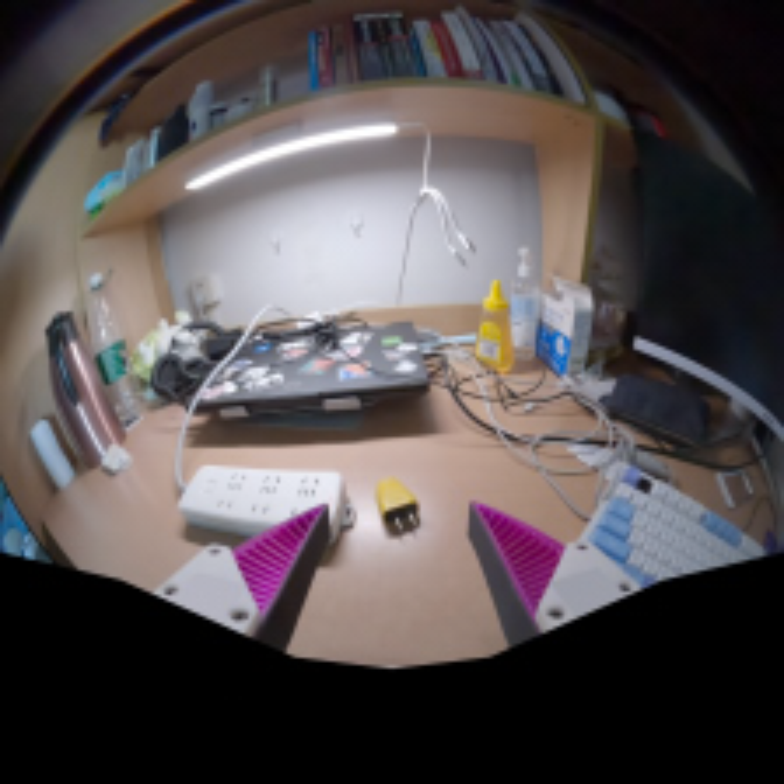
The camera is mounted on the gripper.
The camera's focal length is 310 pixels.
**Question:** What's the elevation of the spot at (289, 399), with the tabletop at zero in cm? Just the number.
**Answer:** 5.5

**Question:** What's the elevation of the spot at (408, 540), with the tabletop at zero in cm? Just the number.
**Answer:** 0.0

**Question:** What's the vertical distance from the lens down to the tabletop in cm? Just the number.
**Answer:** 23.6

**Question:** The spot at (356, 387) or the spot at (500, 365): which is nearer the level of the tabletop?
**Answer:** spot at (500, 365)

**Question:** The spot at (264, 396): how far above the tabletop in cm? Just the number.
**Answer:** 6.0

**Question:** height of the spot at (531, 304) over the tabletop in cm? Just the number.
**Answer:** 10.3

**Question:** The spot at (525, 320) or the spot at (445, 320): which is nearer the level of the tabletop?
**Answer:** spot at (445, 320)

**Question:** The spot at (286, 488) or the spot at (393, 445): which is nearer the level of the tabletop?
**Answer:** spot at (393, 445)

